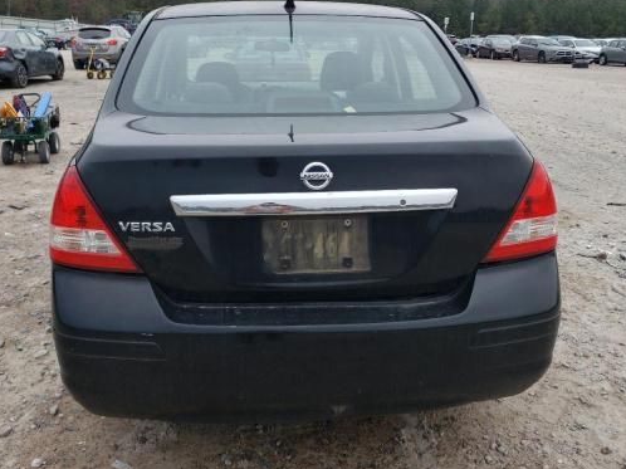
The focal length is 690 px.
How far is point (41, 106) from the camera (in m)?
8.062
